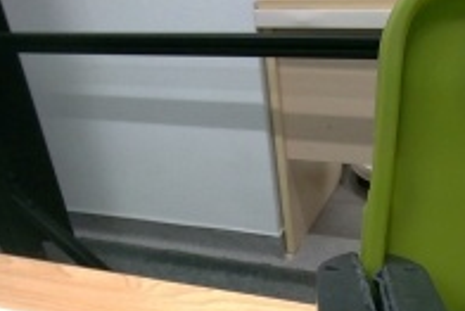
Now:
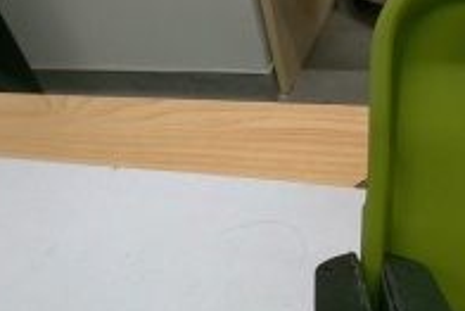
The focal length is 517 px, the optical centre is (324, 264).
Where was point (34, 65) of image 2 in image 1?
[71, 207]
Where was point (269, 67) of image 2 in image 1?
[279, 231]
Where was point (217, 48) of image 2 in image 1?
[236, 211]
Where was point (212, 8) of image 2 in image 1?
[237, 180]
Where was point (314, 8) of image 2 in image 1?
[322, 184]
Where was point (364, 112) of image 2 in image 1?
out of view
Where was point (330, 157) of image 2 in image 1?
out of view
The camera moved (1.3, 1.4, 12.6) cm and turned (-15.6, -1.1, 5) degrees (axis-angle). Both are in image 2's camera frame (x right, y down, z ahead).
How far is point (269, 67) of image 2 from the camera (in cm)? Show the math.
Same point in image 1: (279, 231)
Lens distortion: small
Without the rotation = (279, 231) rotated by (15.6, 1.1, -5) degrees = (278, 88)
Parallax in y = 88 - 67 = 21 px
Pixels from centre = 88 - 264 = -176 px
Depth = (focal length * move down - pixels from centre * move ahead) / parallax = (517 * 1.4 - (-176) * 12.6) / 21 = (723.8 - (-2217.6)) / 21 = 2941.4 / 21 = 140.1 cm
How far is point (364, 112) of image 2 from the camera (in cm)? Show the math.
Same point in image 1: out of view, so can't triangulate
Estimated depth ~ 31.6 cm
